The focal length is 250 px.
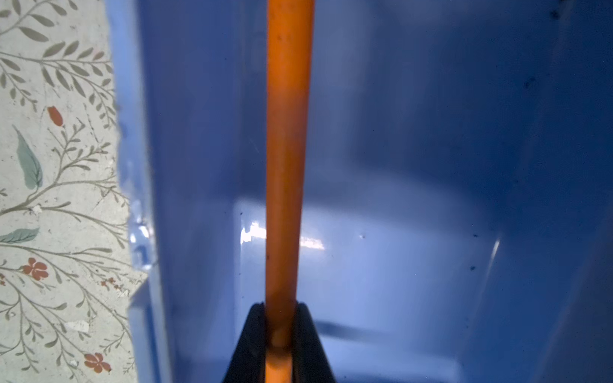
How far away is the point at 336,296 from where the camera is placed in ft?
0.499

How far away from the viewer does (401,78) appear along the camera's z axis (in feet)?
0.376

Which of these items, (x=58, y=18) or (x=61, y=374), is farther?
(x=61, y=374)

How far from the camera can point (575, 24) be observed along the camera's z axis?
0.359 ft

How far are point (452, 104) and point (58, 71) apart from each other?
0.186 m

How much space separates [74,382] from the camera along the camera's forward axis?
174 millimetres

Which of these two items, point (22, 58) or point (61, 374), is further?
point (61, 374)

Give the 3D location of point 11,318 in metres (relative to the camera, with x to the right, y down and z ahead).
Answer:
(-0.196, 0.080, 0.154)

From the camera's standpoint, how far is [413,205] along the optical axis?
13.5 centimetres

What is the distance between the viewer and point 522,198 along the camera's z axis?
13.2cm

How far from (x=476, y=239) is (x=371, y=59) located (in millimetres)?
102

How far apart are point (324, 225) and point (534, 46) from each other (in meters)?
0.116

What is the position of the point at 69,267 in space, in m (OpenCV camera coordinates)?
(-0.143, 0.043, 0.142)

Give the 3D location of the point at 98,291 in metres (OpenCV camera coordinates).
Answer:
(-0.129, 0.058, 0.149)

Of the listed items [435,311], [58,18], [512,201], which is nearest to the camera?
[58,18]

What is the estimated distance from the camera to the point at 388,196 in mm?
133

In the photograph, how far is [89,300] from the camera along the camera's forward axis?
0.151 meters

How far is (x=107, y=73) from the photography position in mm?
108

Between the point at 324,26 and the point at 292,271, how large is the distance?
9.4cm

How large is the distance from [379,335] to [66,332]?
0.203 m

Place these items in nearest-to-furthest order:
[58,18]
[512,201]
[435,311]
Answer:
[58,18]
[512,201]
[435,311]

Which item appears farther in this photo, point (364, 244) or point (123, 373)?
point (123, 373)

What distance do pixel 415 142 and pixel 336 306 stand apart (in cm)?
9.6
